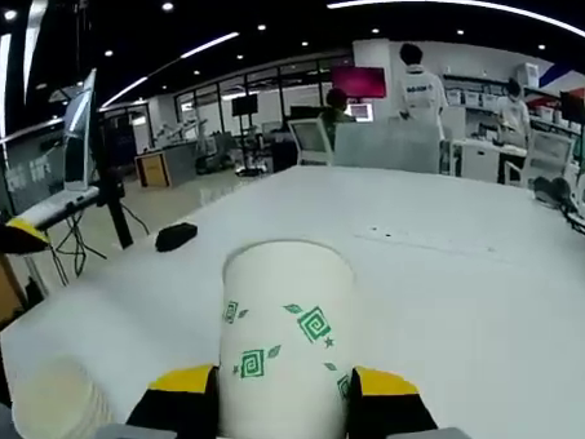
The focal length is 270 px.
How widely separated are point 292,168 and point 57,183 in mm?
5038

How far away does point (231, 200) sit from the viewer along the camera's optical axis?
786 millimetres

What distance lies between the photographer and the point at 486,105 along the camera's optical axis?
3448mm

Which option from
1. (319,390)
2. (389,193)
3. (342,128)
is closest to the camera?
(319,390)

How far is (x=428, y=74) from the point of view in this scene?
70.00 inches

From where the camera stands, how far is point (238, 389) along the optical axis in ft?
0.261

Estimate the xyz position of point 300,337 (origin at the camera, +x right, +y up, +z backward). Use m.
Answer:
(0.003, -0.042, -0.091)

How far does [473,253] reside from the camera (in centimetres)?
39.8

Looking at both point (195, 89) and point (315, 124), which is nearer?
point (315, 124)

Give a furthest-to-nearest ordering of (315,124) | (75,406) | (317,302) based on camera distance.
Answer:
1. (315,124)
2. (75,406)
3. (317,302)

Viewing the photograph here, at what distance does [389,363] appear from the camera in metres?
0.228

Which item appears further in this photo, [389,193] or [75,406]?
[389,193]

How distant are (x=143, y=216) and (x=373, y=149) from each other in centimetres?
311.1

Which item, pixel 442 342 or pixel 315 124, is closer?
pixel 442 342

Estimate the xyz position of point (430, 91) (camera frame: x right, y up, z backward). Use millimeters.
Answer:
(1112, 1046, -1814)

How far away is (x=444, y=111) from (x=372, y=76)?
833 millimetres

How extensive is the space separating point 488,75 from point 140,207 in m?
6.116

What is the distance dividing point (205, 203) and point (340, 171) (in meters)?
2.674

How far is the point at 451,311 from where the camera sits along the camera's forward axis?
28.1 centimetres

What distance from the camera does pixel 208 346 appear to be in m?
0.268

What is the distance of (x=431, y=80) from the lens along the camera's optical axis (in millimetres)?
1778

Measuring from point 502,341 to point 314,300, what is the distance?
0.276 meters

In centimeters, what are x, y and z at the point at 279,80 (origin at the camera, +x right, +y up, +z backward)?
(-24.1, 288.9, -513.1)
